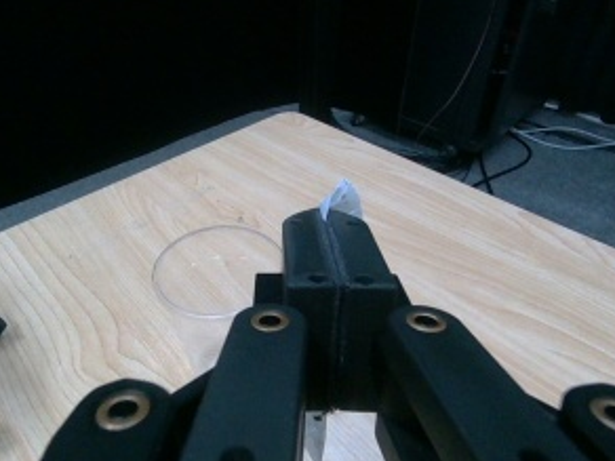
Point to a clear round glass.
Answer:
[213, 270]

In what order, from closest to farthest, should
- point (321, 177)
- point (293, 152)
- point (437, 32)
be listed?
point (321, 177)
point (293, 152)
point (437, 32)

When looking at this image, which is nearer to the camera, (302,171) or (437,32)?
(302,171)

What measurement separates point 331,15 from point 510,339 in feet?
4.387

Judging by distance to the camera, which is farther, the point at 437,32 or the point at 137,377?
the point at 437,32

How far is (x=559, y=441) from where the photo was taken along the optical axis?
0.051 metres

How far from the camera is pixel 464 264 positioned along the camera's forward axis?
386 millimetres

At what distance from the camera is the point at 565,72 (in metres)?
1.975

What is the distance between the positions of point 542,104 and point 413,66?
33.14 inches

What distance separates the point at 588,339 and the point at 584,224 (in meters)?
1.290

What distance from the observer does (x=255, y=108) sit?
1.758m

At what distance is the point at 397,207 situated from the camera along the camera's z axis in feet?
1.464

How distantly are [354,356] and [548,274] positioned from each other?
34.7 centimetres

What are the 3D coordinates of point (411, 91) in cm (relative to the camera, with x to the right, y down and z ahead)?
(34.4, -46.4, 155.1)

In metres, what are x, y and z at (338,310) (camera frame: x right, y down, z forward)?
(0.005, 0.014, 0.082)

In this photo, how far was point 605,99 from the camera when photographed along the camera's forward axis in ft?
6.297

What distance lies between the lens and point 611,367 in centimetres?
31.2

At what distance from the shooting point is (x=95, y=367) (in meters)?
0.294
